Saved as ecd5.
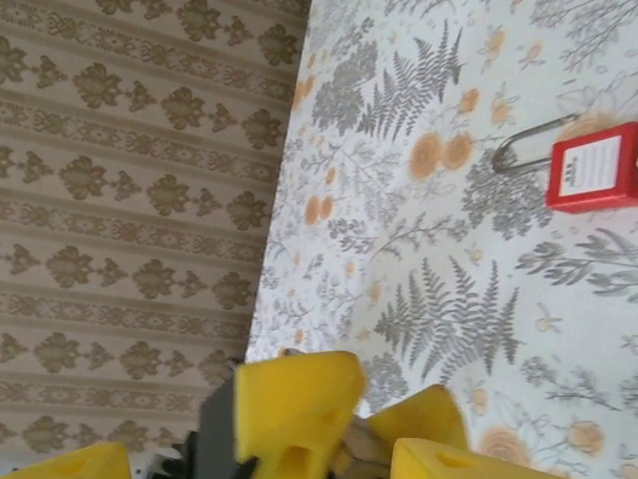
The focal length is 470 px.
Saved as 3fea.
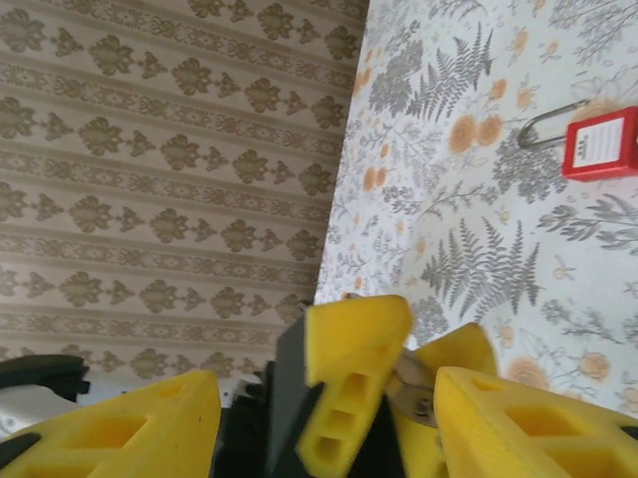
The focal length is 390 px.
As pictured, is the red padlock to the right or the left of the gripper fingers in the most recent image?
Right.
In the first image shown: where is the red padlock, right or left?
Right.
